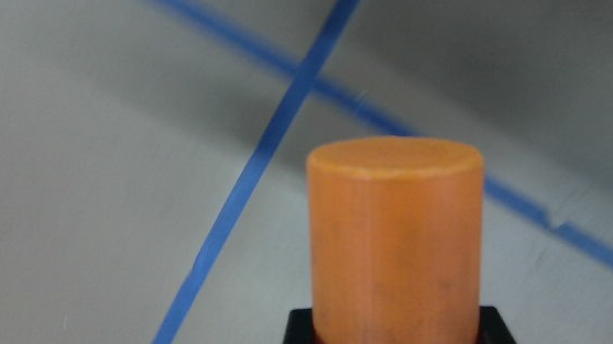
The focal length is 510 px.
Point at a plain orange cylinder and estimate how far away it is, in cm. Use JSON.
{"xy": [396, 201], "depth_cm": 12.1}
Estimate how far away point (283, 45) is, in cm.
25.8
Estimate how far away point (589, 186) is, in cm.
27.4
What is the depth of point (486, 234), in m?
0.279
